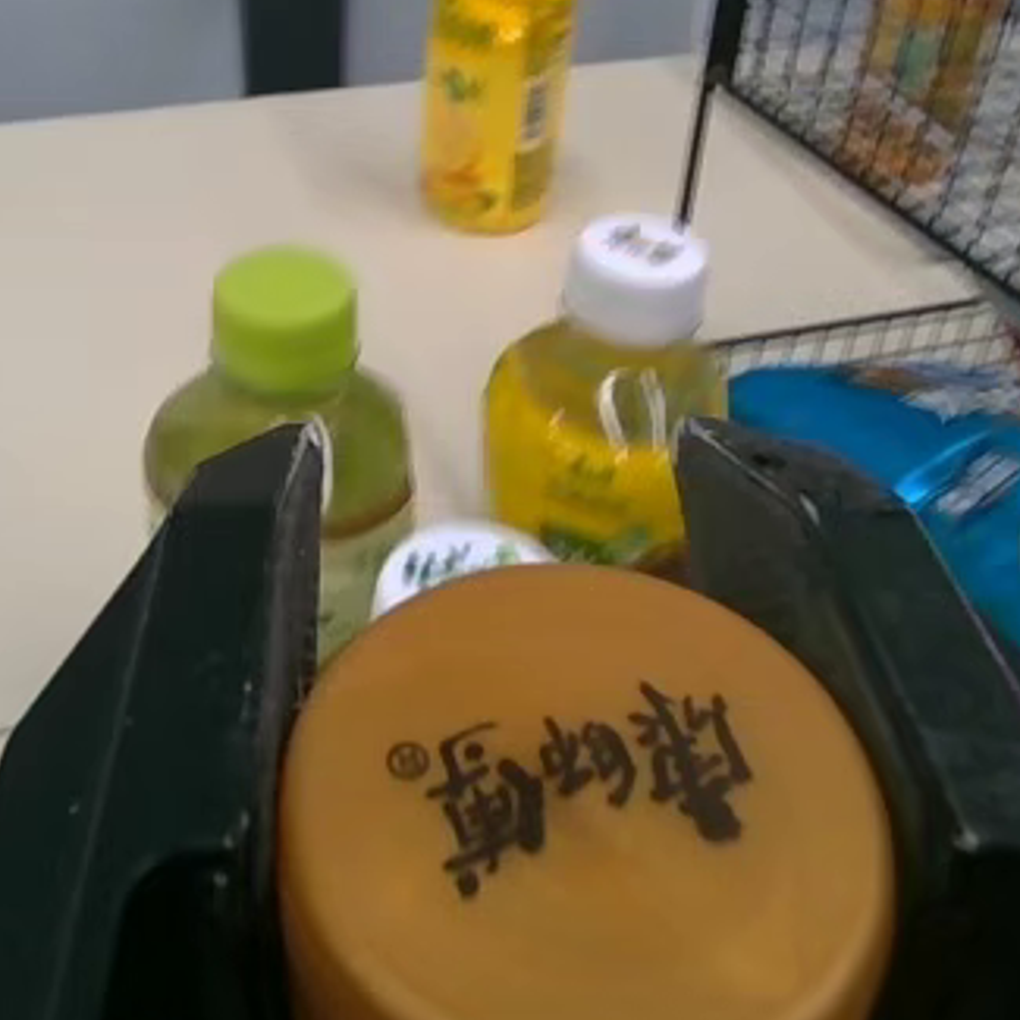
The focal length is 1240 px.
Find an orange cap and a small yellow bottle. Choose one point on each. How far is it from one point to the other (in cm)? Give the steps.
Orange cap: at (588, 839), depth ~ 6.1 cm
Small yellow bottle: at (497, 58), depth ~ 52.7 cm
Offset across the image ~ 14.9 cm
Depth offset = 52.7 - 6.1 = 46.6 cm
Straight-line distance = sqrt(offset across the image**2 + depth offset**2) = sqrt(14.9**2 + 46.6**2) = 48.9 cm
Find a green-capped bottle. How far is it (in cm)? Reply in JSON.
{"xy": [287, 324], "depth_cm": 24.1}
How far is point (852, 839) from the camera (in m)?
0.061
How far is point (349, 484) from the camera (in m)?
0.258
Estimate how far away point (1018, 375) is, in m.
0.404
